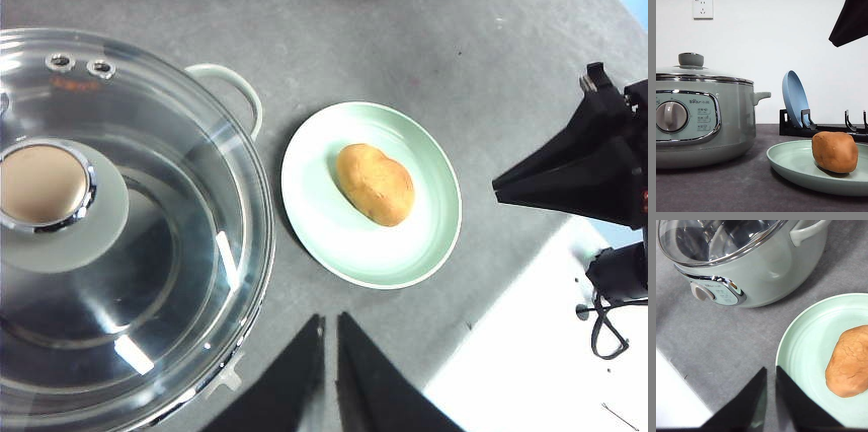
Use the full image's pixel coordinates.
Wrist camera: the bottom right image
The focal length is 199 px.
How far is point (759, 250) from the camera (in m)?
0.232
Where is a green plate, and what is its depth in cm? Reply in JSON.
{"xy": [811, 339], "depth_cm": 29.8}
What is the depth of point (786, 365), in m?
0.289
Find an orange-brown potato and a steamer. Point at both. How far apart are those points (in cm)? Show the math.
Orange-brown potato: pixel (856, 360), depth ≈ 21.7 cm
Steamer: pixel (758, 277), depth ≈ 26.5 cm
Difference across the image ≈ 14.9 cm
Depth difference = 26.5 - 21.7 = 4.8 cm
Total distance = √(difference across the image² + depth difference²) = √(14.9² + 4.8²) = 15.7 cm
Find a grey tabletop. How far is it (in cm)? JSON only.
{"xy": [713, 335], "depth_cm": 37.4}
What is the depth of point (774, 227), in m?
0.224
